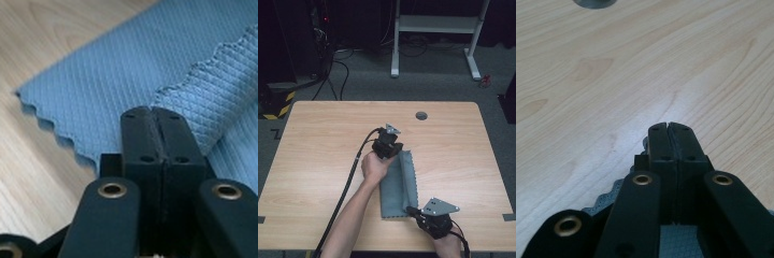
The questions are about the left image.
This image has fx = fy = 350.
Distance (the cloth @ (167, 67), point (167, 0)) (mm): 57
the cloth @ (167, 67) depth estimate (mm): 179
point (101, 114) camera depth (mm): 161
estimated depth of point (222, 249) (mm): 61
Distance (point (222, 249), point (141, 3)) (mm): 186
